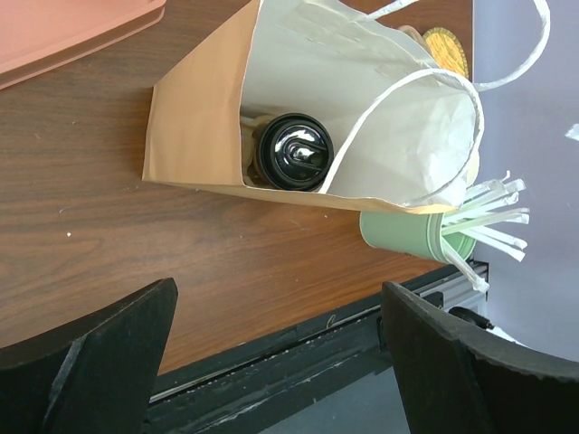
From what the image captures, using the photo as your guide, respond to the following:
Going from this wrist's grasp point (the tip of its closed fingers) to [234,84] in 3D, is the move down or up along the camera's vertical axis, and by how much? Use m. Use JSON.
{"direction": "up", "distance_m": 0.101}

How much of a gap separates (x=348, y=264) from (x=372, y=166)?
0.263 meters

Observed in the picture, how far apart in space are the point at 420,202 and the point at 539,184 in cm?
64.2

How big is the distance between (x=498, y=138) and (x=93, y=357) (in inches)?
36.53

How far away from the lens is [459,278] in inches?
32.28

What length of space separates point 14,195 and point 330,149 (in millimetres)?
325

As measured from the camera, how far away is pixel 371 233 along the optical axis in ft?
1.976

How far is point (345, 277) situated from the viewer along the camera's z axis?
611 mm

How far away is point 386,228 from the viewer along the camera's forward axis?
1.875 ft

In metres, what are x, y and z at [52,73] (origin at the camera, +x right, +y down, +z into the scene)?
(-0.246, -0.148, 0.351)

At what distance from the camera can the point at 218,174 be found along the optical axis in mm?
214

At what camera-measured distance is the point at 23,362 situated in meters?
0.064

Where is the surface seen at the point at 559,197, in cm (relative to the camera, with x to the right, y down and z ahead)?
(55.6, -4.7, 73.3)

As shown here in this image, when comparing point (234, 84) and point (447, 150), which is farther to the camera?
point (447, 150)

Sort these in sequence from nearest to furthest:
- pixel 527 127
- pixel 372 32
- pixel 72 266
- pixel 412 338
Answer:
pixel 412 338 < pixel 372 32 < pixel 72 266 < pixel 527 127

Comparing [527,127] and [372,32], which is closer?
[372,32]

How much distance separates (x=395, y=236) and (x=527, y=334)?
0.532m

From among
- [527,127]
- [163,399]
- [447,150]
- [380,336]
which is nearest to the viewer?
[447,150]

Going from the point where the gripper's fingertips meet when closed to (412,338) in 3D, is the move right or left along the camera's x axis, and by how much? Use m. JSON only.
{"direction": "right", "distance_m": 0.042}

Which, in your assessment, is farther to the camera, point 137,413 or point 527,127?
point 527,127

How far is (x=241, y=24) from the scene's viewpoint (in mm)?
209

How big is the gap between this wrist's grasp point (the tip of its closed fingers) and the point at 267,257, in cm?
37.2

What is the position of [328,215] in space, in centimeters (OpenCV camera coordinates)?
(5.5, -0.7, 57.7)

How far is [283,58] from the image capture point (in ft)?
0.968

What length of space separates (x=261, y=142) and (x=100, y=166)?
180 mm

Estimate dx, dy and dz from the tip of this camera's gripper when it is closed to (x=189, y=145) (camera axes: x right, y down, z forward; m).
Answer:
(-0.071, -0.081, 0.116)

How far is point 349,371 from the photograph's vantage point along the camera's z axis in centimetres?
63.4
